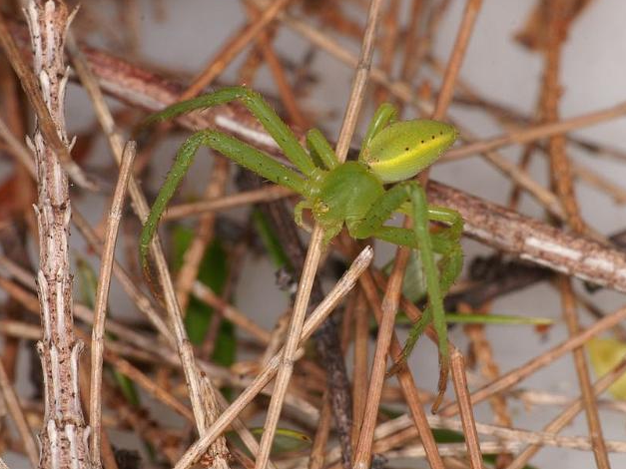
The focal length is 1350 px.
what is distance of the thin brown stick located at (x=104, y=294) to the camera Maybe 7.3 cm.
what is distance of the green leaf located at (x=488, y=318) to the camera Maybe 8.4 cm.
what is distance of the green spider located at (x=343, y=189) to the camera Maybe 7.8 cm.
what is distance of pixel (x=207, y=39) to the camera Maybe 10.8 cm.
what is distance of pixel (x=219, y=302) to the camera Maybe 9.2 cm.
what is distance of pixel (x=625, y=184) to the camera Maybe 10.0 cm.
